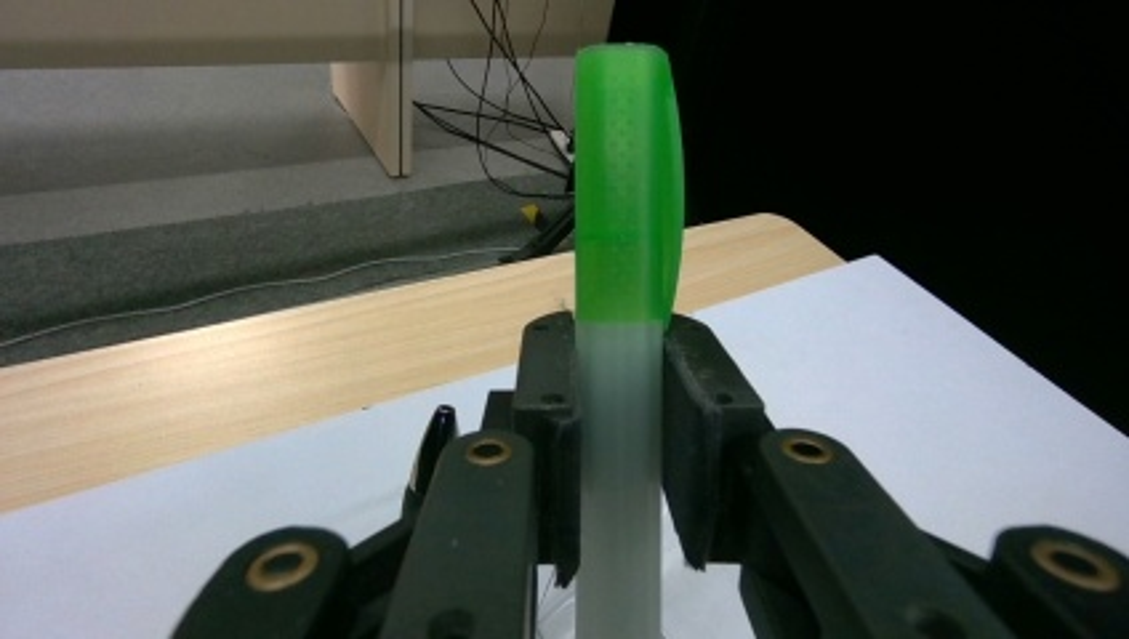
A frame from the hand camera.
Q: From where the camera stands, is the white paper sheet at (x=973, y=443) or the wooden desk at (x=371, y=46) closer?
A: white paper sheet
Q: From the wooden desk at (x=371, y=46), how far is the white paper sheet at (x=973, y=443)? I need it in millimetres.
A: 1553
